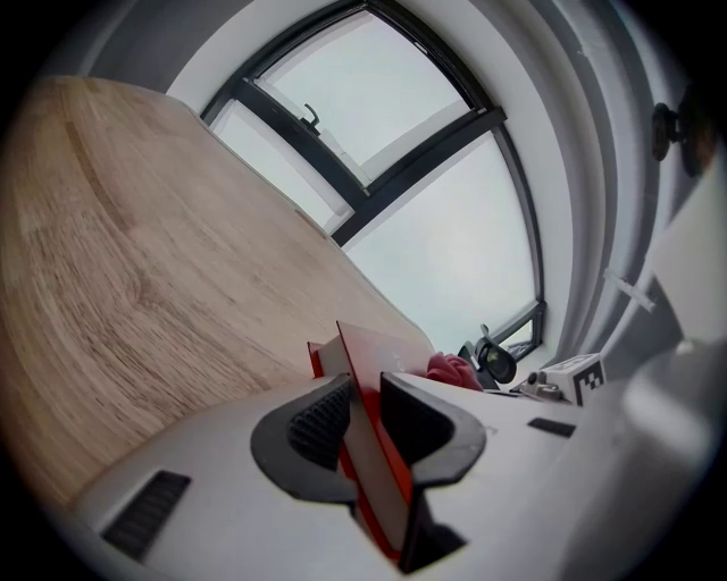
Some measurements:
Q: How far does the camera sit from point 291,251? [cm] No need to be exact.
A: 27
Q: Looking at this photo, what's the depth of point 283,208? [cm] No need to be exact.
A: 36
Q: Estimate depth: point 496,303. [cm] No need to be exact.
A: 121
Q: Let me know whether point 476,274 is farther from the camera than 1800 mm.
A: no
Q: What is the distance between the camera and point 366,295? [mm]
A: 433
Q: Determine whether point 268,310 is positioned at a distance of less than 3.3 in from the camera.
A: no
